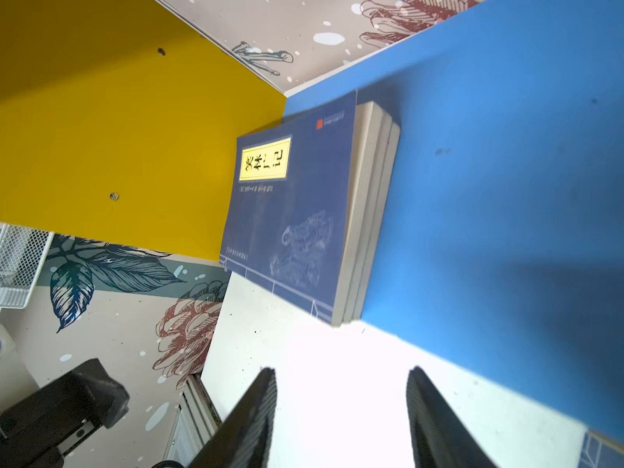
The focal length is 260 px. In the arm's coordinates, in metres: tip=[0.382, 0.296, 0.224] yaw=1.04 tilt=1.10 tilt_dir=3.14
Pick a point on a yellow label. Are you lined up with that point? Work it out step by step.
Yellow label: at (263, 160)
Spot straight below the gripper: (427, 371)
Offset right in the picture ≈ -0.116 m
Offset up in the picture ≈ 0.163 m
Picture right, in the arm's axes = (cos(yaw), sin(yaw)) = (cos(1.04), sin(1.04)) = (0.506, 0.862)
Picture up, in the arm's axes = (-sin(yaw), cos(yaw)) = (-0.862, 0.506)
Move = offset right · picture right + offset up · picture up = -0.116 · (0.506, 0.862) + 0.163 · (-0.862, 0.506) = (-0.199, -0.018) m
Target = tip + move = (0.382, 0.296) + (-0.199, -0.018) = (0.183, 0.278) m
Length of the move = √((-0.199)² + (-0.018)²) = 0.200 m
Lined up (within 0.02 m)? 0.200 ≥ 0.02, so no
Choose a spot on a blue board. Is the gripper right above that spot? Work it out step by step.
Blue board: at (544, 273)
Spot straight below the gripper: (427, 371)
Offset right in the picture ≈ 0.060 m
Offset up in the picture ≈ 0.038 m
Picture right, in the arm's axes = (cos(yaw), sin(yaw)) = (cos(1.04), sin(1.04)) = (0.506, 0.862)
Picture up, in the arm's axes = (-sin(yaw), cos(yaw)) = (-0.862, 0.506)
Move = offset right · picture right + offset up · picture up = 0.060 · (0.506, 0.862) + 0.038 · (-0.862, 0.506) = (-0.002, 0.071) m
Target = tip + move = (0.382, 0.296) + (-0.002, 0.071) = (0.380, 0.367) m
Length of the move = √((-0.002)² + 0.071²) = 0.071 m
Lined up (within 0.02 m)? 0.071 ≥ 0.02, so no
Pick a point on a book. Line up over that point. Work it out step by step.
Book: at (312, 171)
Spot straight below the gripper: (427, 371)
Offset right in the picture ≈ -0.048 m
Offset up in the picture ≈ 0.119 m
Picture right, in the arm's axes = (cos(yaw), sin(yaw)) = (cos(1.04), sin(1.04)) = (0.506, 0.862)
Picture up, in the arm's axes = (-sin(yaw), cos(yaw)) = (-0.862, 0.506)
Move = offset right · picture right + offset up · picture up = -0.048 · (0.506, 0.862) + 0.119 · (-0.862, 0.506) = (-0.127, 0.019) m
Target = tip + move = (0.382, 0.296) + (-0.127, 0.019) = (0.255, 0.315) m
Length of the move = √((-0.127)² + 0.019²) = 0.128 m
Lined up already (within 0.02 m)? 0.128 ≥ 0.02, so no
